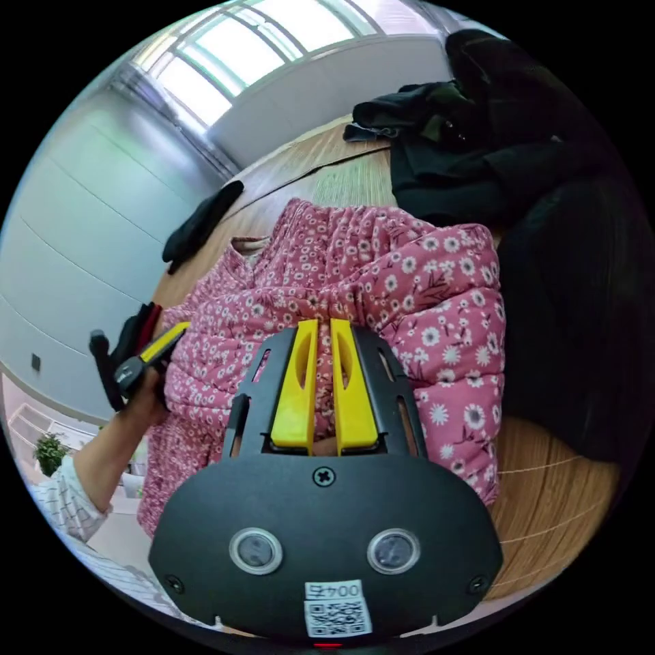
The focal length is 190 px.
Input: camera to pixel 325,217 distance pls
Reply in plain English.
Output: About 23.8 centimetres from the camera.
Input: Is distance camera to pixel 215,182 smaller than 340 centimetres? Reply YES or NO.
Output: YES
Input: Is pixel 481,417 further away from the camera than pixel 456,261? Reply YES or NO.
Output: NO
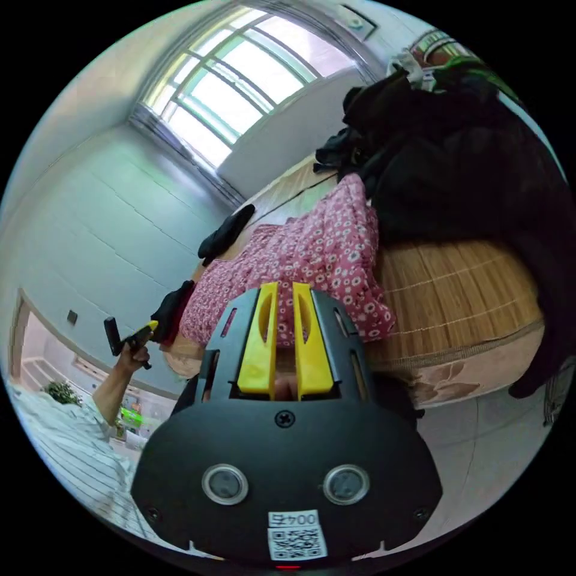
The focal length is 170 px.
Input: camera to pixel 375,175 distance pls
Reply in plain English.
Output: About 36.5 centimetres from the camera.
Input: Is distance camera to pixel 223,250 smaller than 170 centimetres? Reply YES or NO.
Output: YES
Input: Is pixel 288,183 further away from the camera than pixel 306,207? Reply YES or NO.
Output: YES
